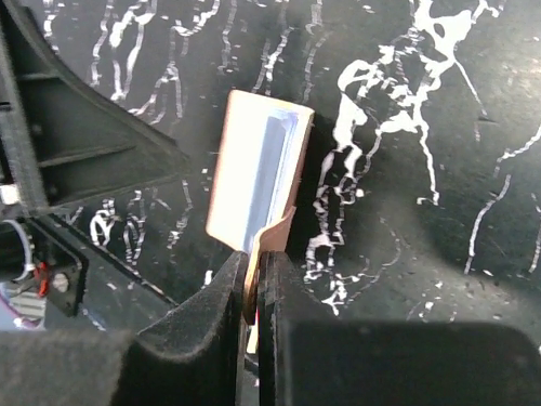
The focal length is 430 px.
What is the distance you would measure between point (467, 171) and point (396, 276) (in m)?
0.07

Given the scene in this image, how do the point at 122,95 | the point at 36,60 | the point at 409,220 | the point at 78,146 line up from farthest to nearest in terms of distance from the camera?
the point at 122,95
the point at 409,220
the point at 78,146
the point at 36,60

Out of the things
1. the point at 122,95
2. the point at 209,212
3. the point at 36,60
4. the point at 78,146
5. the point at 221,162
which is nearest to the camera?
the point at 36,60

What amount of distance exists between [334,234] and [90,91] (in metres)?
0.15

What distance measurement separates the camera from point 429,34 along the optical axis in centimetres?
21.7

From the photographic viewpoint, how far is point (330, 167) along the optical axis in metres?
0.26

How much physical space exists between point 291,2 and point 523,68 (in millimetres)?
136

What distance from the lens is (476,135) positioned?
20.9cm

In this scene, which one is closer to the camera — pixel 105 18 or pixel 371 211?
pixel 371 211

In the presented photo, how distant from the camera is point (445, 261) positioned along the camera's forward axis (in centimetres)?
22.3

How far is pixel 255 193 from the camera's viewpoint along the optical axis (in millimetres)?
272

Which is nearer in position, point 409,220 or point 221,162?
point 409,220

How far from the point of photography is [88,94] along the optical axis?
20.4cm

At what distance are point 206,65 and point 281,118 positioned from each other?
0.08m

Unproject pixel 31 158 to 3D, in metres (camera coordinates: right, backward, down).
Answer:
(-0.107, -0.192, -0.020)

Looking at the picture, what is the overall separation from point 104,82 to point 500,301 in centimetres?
33.7

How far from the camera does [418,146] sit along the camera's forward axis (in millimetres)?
225

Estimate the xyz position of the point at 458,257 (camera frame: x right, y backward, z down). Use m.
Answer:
(0.098, -0.219, 0.028)

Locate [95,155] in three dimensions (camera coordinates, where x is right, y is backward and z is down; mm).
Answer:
(-87, -213, -24)

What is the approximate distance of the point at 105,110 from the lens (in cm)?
21.1

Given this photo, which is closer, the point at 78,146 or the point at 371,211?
the point at 78,146

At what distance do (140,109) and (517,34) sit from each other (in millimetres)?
265

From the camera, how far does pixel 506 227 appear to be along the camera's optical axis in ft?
0.67
